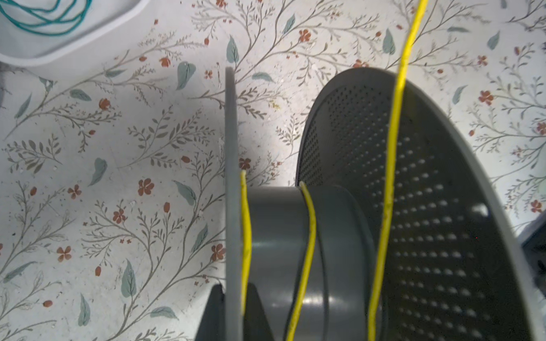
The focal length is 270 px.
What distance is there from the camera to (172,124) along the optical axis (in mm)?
278

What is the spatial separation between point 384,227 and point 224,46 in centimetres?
25.8

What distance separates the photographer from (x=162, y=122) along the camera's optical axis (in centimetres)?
27.6

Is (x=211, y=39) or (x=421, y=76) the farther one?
(x=421, y=76)

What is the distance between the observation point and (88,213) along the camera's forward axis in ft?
0.820

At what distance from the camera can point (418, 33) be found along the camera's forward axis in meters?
0.365

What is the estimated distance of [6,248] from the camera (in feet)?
0.752

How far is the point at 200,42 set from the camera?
0.962ft

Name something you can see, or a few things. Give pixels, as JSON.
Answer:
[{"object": "spool hub", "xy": [295, 262]}]

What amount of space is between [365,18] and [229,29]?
172mm

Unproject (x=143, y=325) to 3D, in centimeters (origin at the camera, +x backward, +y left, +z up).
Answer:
(-25.6, 12.4, -13.6)

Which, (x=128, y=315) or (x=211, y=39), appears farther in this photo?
(x=211, y=39)

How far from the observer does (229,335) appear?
0.224 ft

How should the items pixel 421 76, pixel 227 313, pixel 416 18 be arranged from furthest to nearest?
pixel 421 76 → pixel 416 18 → pixel 227 313

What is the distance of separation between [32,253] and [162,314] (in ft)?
0.440

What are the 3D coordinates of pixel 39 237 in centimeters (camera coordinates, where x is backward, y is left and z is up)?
(-23.7, 22.3, -6.1)

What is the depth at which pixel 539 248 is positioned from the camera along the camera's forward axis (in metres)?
0.365

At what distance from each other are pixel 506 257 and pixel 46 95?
34.9cm
